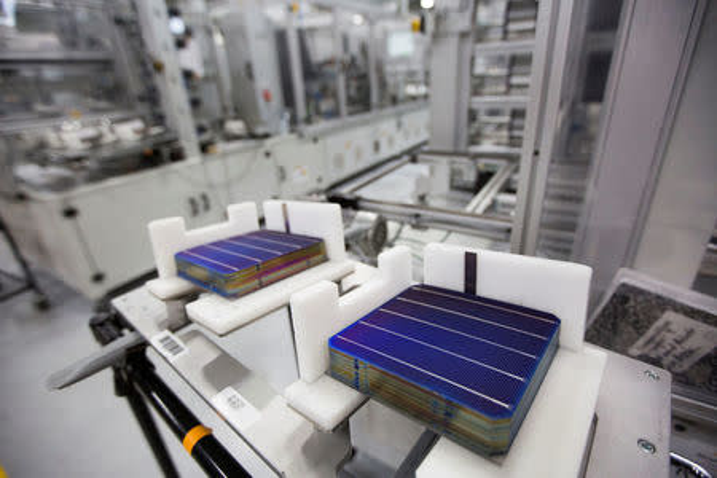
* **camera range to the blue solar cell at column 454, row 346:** 31cm
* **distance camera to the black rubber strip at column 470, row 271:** 37cm
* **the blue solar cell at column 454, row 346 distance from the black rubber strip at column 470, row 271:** 8cm
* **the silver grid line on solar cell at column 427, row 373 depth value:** 28cm
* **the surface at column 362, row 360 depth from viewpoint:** 30cm
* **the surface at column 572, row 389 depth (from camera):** 30cm
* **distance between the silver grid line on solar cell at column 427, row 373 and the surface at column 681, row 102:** 51cm
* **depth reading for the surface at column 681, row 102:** 53cm
